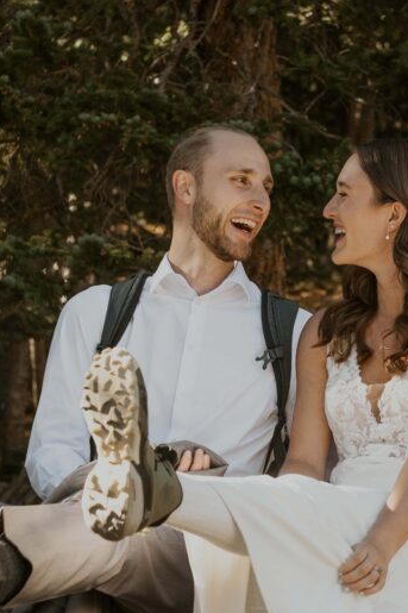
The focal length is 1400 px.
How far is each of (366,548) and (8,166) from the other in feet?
15.1

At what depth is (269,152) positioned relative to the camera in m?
7.95

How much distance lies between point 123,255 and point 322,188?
1.21m

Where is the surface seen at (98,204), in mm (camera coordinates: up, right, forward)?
(605, -628, 8307)

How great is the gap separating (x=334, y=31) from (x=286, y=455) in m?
5.52

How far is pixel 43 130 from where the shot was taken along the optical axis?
791 cm

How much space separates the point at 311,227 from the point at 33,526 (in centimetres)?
498

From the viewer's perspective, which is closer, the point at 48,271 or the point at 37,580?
the point at 37,580

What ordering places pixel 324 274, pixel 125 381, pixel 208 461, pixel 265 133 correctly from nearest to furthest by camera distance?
pixel 125 381
pixel 208 461
pixel 265 133
pixel 324 274

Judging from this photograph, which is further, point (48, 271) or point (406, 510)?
point (48, 271)

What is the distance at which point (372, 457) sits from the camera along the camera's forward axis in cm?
460

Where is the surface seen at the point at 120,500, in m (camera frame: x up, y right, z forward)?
(-0.51, -0.22, 3.63)

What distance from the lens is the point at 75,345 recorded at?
16.9 ft

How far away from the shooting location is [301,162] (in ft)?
26.2

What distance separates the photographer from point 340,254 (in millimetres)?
4721

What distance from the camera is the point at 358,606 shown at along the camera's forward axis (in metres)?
4.09

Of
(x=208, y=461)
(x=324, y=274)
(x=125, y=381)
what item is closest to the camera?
(x=125, y=381)

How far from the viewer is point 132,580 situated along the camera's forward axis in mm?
4233

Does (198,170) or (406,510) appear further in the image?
(198,170)

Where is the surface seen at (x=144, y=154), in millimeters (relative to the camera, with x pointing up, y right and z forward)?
(848, -332, 7834)

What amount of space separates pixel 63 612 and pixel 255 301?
61.1 inches

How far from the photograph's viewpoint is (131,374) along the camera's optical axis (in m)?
3.69

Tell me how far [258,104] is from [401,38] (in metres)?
1.62
